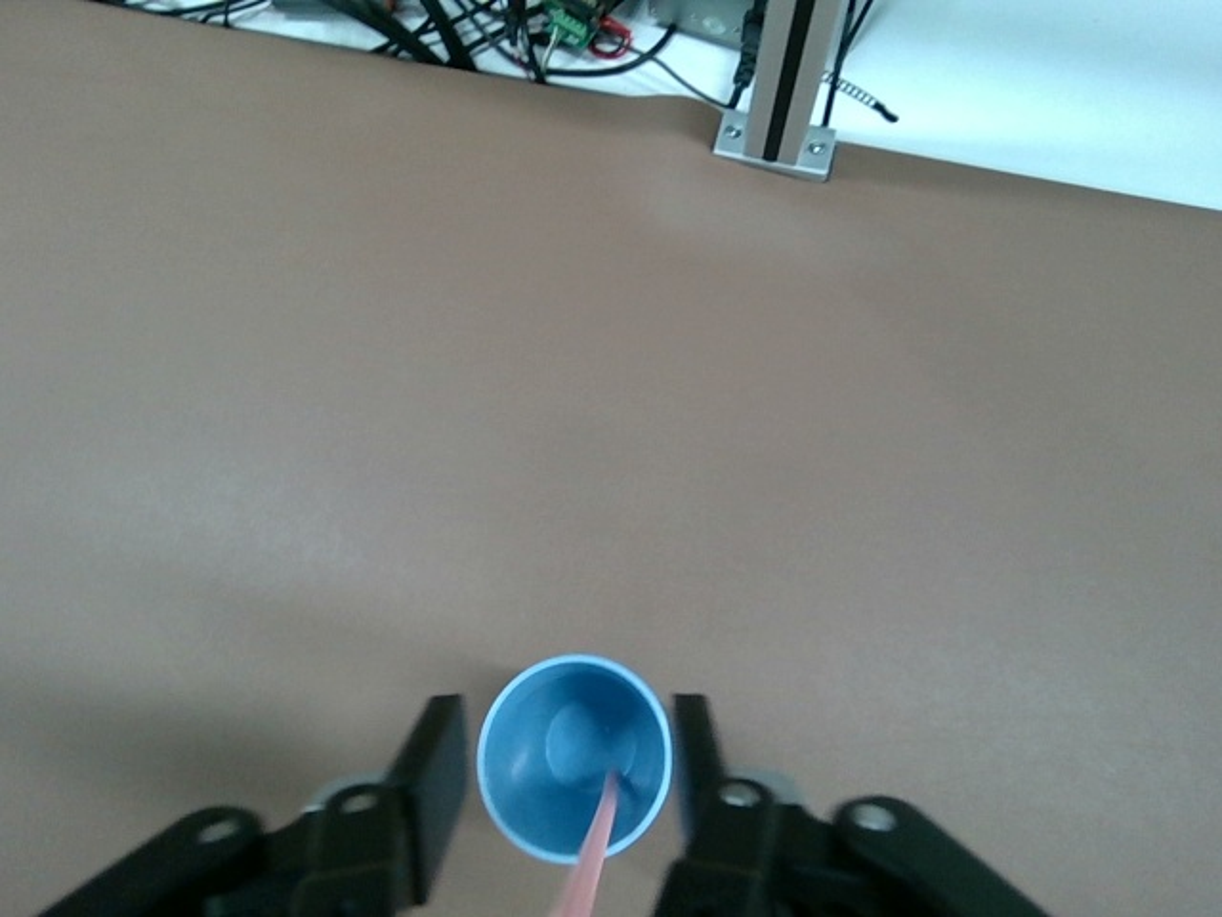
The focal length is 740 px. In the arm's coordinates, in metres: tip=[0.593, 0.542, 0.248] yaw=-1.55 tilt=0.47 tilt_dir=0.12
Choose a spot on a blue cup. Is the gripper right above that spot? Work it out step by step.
Blue cup: at (575, 717)
Spot straight below the gripper: (614, 732)
Offset right in the picture ≈ -0.019 m
Offset up in the picture ≈ 0.007 m
Picture right, in the arm's axes = (cos(yaw), sin(yaw)) = (cos(-1.55), sin(-1.55)) = (0.021, -1.000)
Picture up, in the arm's axes = (-sin(yaw), cos(yaw)) = (1.000, 0.021)
Move = offset right × picture right + offset up × picture up = -0.019 × (0.021, -1.000) + 0.007 × (1.000, 0.021) = (0.007, 0.019) m
Target = tip + move = (0.593, 0.542) + (0.007, 0.019) = (0.600, 0.561) m
Distance to move = √(0.007² + 0.019²) = 0.02025 m
Lined up (within 0.02 m)? 0.02025 ≥ 0.02, so no
